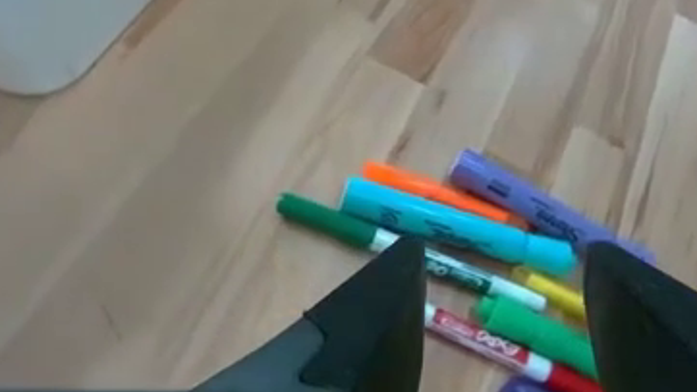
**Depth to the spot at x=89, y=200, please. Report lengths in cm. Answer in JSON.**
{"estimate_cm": 29}

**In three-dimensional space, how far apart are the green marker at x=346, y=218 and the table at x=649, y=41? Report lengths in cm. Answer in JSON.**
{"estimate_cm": 26}

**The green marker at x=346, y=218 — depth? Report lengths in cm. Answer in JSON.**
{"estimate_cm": 30}

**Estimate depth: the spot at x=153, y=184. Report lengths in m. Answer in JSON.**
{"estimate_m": 0.30}

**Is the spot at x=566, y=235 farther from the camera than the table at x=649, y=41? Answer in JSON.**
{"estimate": false}

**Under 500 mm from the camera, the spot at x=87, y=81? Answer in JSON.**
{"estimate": true}

